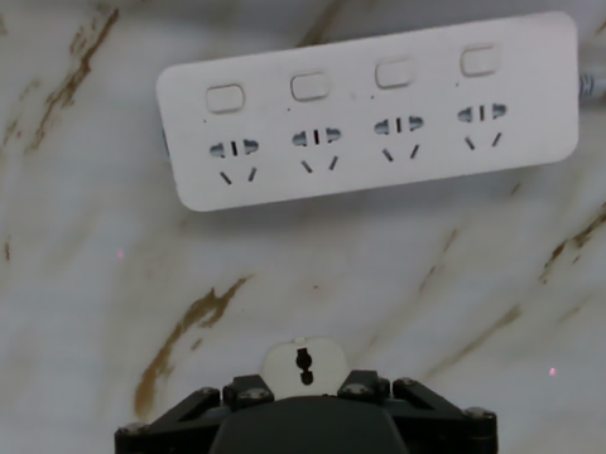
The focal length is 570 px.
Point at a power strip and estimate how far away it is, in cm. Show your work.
Location: (437, 102)
Opposite edges: (166, 142), (578, 83)
Size in the image = √((578 − 166)² + (142 − 83)²) = 416 px
True size ≈ 20.7 cm
Distance = focal length × true size ÷ size in the image = 570 × 20.7 ÷ 416 = 28.4 cm
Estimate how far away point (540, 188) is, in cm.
32.9
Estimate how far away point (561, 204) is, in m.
0.332
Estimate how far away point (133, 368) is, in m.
0.347
